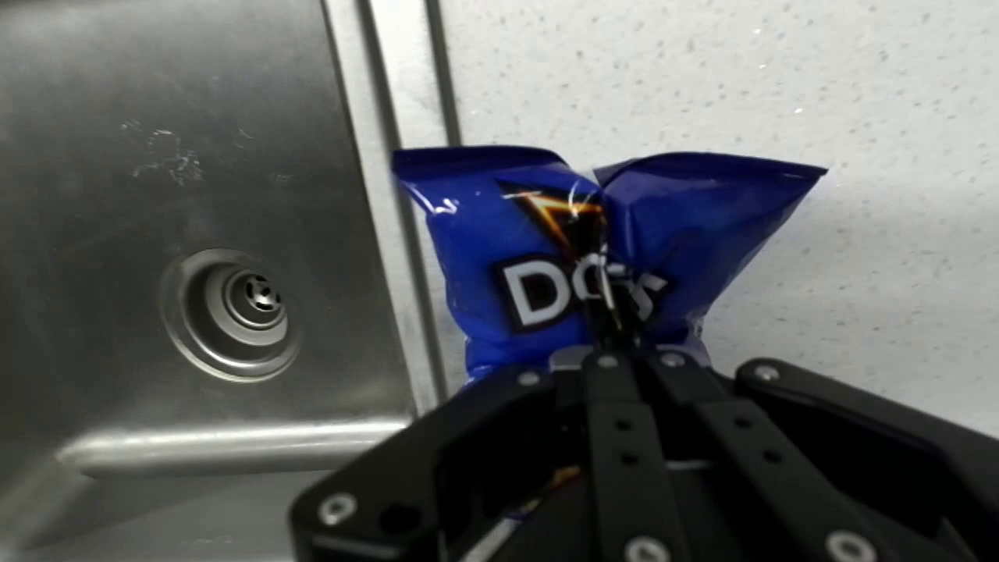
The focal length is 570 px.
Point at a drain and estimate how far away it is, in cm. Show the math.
Pixel: (223, 307)
Edges: (197, 253), (257, 380)
Size in pixels = sqrt((257 - 197)^2 + (380 - 253)^2) = 140 px
Physical size ≈ 11.7 cm
Depth = focal length * physical size / size in pixels = 570 * 11.7 / 140 = 47.6 cm
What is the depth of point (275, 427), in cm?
47.6
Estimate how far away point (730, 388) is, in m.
0.12
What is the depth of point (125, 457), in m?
0.48
